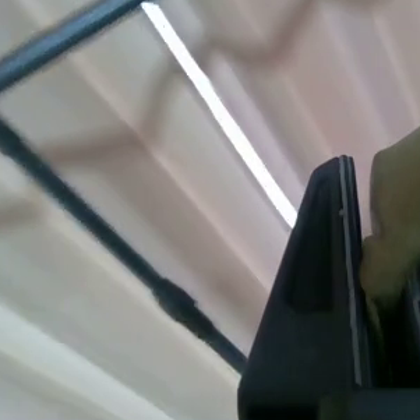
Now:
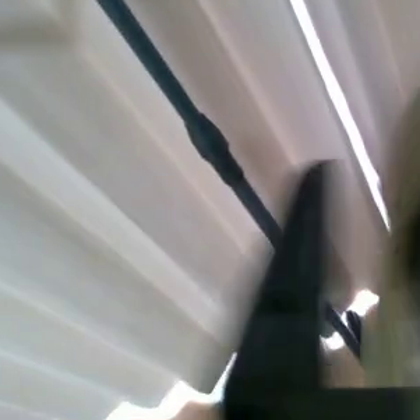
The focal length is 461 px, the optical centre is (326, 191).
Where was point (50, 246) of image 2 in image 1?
[30, 411]
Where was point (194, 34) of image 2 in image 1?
[158, 193]
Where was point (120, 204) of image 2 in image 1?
[99, 360]
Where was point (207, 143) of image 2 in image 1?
[175, 305]
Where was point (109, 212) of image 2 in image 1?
[88, 370]
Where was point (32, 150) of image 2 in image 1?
[8, 322]
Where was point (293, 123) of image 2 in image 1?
[262, 254]
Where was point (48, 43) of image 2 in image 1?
[20, 224]
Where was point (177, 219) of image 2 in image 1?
[159, 363]
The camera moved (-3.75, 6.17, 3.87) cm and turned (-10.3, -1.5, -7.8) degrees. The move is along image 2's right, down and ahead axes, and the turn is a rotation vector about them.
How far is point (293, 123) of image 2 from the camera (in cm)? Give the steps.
Same point in image 1: (262, 254)
Lens distortion: small
Without the rotation = (262, 254) rotated by (10.3, 1.5, 7.8) degrees = (272, 163)
Parallax in y = 163 - 123 = 40 px
Pixels from centre = 163 - 191 = -28 px
Depth = (focal length × move down - pixels from centre × move ahead) / parallax = (461 × 6.17 - (-28) × 3.87) / 40 = (2844.37 - (-108.36)) / 40 = 2952.73 / 40 = 73.8 cm
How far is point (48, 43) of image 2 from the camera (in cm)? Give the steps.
Same point in image 1: (20, 224)
Lens distortion: small
Without the rotation = (20, 224) rotated by (10.3, 1.5, 7.8) degrees = (38, 100)
Parallax in y = 100 - 43 = 57 px
Pixels from centre = 100 - 191 = -91 px
Depth = (focal length × move down - pixels from centre × move ahead) / parallax = (461 × 6.17 - (-91) × 3.87) / 57 = (2844.37 - (-352.17)) / 57 = 3196.54 / 57 = 56.1 cm
